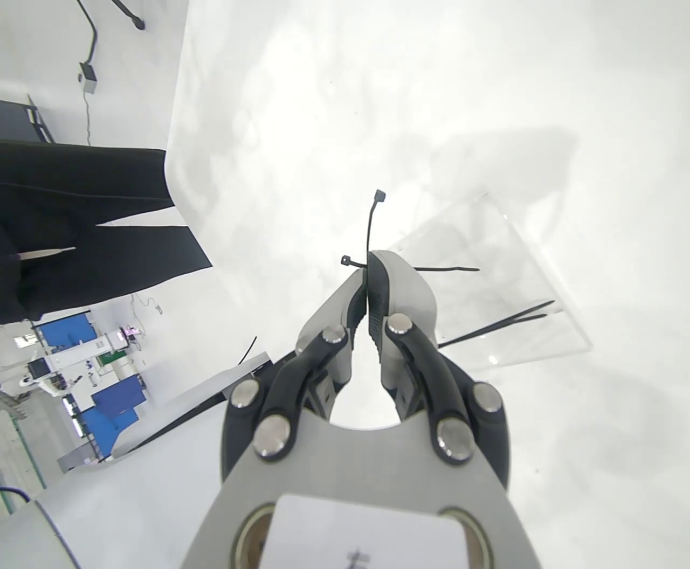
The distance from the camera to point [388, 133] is 17.1 centimetres.
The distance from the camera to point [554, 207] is 13.2 centimetres.
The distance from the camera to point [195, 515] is 28.8 centimetres.
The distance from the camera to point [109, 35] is 163.5 centimetres.
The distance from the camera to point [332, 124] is 19.4 centimetres.
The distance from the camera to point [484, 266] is 15.9 centimetres.
